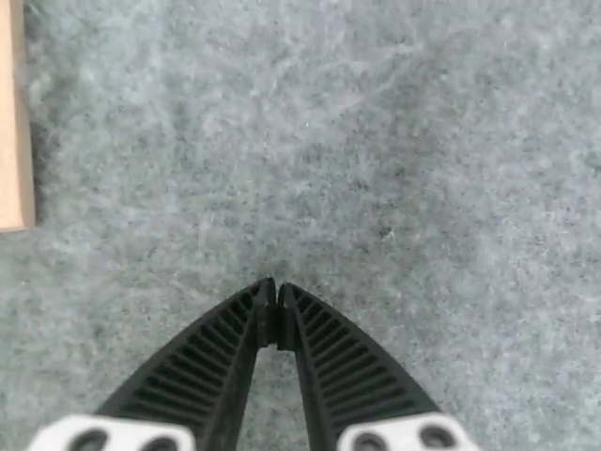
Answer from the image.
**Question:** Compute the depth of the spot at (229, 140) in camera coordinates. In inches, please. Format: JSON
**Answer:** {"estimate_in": 5.6}

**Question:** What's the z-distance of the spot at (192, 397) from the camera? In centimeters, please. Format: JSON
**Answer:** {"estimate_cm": 8.5}

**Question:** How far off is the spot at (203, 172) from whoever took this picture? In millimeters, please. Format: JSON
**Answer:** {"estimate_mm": 140}

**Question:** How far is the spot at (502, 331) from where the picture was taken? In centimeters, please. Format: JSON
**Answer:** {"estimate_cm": 15.6}

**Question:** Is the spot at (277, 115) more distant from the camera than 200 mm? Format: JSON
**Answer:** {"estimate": false}

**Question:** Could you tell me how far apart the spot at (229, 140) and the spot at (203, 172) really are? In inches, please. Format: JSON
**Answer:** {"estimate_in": 0.5}

